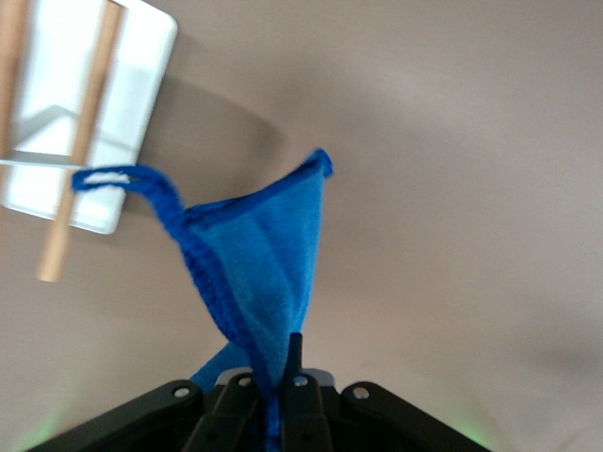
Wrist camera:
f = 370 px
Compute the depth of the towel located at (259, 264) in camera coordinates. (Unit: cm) Looks like 17 centimetres.
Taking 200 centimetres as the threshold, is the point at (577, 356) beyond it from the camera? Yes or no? No
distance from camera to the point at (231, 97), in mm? It's roughly 375 millimetres from the lens.
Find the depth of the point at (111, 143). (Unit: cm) Estimated at 37 centimetres.
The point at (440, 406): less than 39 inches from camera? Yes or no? Yes
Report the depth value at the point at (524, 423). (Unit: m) The point at (524, 423) sits about 0.88 metres away.
